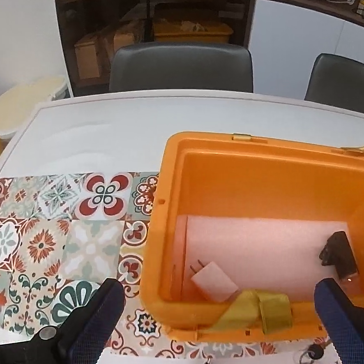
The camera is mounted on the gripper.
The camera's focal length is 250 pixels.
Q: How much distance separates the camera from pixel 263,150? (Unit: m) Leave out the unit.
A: 0.266
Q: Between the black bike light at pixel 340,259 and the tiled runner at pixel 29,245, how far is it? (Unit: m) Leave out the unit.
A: 0.467
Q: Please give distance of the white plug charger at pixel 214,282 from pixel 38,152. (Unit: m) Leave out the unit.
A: 0.464
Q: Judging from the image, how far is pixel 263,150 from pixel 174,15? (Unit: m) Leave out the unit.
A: 1.293
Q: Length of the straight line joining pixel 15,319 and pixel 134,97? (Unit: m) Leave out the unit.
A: 0.549
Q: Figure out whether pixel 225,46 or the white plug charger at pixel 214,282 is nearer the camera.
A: white plug charger at pixel 214,282
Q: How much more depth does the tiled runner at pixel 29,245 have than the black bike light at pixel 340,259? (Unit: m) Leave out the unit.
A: 0.072
